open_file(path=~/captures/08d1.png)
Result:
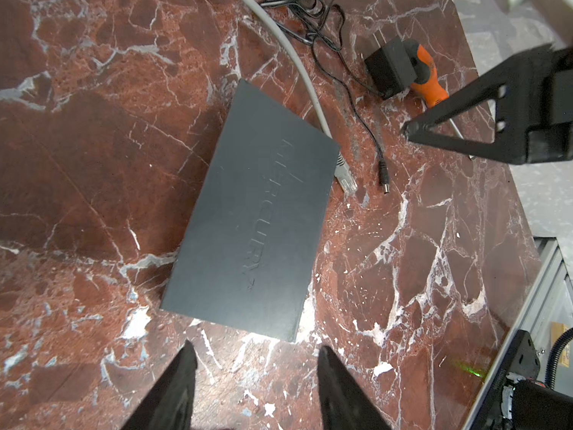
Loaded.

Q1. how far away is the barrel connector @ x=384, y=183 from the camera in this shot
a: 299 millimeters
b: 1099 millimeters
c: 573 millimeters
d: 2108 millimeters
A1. a

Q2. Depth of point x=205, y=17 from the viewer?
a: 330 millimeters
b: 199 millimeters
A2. b

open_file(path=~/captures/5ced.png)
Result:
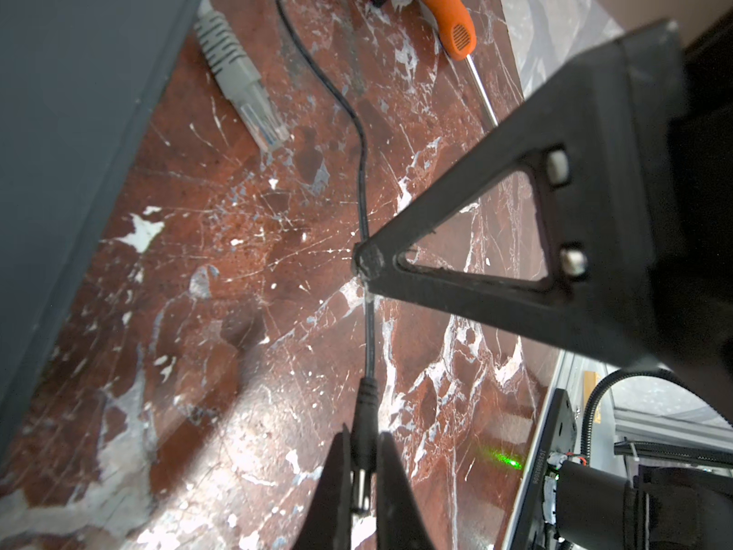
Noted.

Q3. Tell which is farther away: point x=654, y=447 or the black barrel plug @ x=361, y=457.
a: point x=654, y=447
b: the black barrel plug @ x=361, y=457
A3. a

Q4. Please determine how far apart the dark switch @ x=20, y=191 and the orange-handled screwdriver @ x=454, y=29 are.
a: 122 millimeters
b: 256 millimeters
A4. b

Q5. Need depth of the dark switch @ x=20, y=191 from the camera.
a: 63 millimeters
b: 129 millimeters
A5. a

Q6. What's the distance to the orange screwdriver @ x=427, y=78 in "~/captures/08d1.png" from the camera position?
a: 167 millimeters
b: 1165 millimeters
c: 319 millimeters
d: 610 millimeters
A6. c

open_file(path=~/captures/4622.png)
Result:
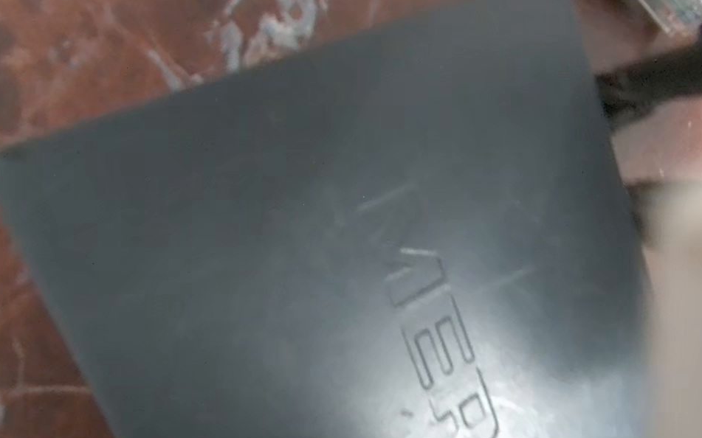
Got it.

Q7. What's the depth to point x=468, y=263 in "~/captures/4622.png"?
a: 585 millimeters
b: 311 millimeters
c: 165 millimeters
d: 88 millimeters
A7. d

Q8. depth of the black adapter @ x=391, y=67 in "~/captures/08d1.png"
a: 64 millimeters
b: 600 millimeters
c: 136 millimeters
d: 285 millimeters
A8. d

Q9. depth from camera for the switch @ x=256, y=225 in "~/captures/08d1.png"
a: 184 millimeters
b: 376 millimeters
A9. a

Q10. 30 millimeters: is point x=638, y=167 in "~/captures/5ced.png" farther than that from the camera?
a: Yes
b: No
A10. a

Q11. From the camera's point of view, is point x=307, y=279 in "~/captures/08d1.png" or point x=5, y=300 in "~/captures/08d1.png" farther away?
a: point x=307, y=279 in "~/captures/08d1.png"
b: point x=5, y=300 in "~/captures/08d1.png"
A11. a

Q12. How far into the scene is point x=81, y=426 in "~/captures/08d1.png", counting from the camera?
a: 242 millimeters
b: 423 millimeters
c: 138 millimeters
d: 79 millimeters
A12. c

